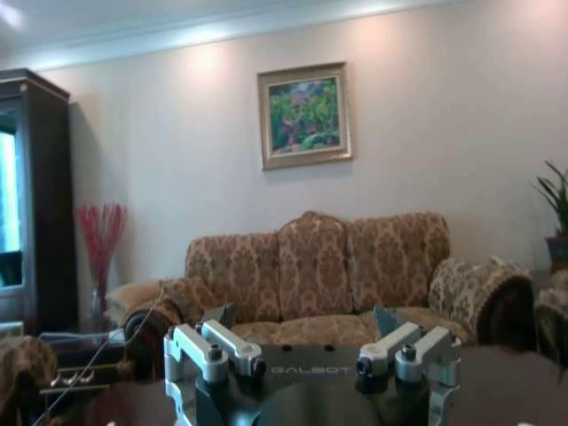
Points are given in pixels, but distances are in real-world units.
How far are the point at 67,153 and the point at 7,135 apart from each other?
0.397 metres

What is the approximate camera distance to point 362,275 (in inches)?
83.69

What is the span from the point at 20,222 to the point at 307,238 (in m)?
2.271

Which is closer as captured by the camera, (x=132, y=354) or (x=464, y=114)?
(x=132, y=354)

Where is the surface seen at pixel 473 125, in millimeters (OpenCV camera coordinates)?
(1582, -589, 2446)

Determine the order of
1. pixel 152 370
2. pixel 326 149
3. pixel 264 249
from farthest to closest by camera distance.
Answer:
pixel 326 149
pixel 264 249
pixel 152 370

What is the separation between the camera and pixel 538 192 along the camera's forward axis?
238.0 cm

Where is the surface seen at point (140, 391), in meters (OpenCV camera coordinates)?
(-0.573, 0.509, 1.116)

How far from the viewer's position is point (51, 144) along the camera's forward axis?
249.4cm

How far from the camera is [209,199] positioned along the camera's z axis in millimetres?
2604

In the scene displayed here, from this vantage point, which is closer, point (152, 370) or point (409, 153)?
point (152, 370)

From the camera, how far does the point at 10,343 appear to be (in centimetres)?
126.0

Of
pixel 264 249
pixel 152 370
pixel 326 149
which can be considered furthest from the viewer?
pixel 326 149

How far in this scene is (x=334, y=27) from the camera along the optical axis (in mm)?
2577

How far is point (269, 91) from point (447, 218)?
5.718 feet

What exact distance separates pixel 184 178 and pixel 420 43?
227.3 centimetres

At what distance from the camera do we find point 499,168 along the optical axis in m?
2.415

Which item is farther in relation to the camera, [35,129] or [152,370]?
[35,129]

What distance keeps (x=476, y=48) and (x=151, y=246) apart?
313.1 cm

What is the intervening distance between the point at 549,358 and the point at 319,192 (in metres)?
1.660

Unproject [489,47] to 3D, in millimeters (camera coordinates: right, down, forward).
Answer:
(1716, -1086, 2440)

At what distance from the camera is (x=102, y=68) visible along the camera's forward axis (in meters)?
2.742

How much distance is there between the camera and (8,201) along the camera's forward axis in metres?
2.319
